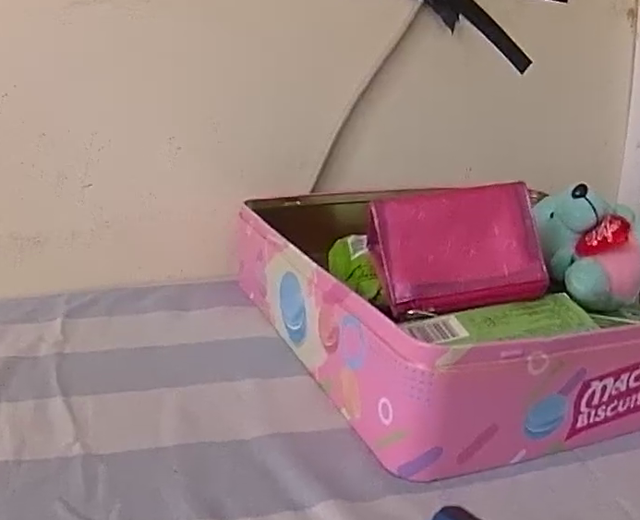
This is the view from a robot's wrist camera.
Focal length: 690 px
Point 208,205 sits 56.5 cm from the camera.
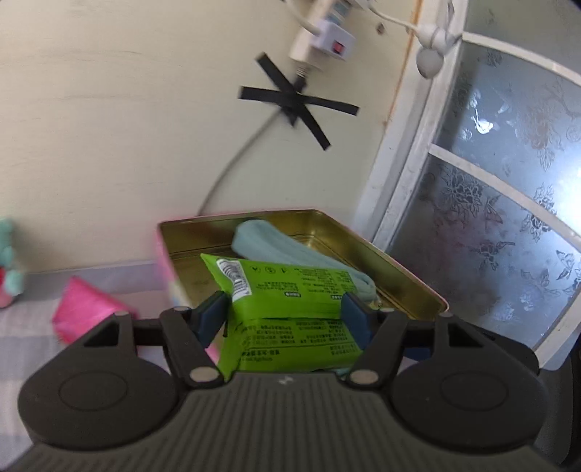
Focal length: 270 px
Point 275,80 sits 33.7 cm from the camera.
